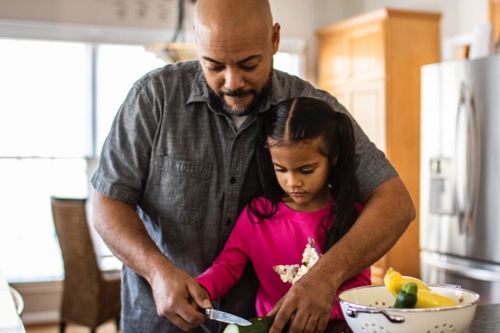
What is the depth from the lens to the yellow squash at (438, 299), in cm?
86.7
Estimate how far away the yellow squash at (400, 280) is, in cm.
87.5
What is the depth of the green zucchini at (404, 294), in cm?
84.1
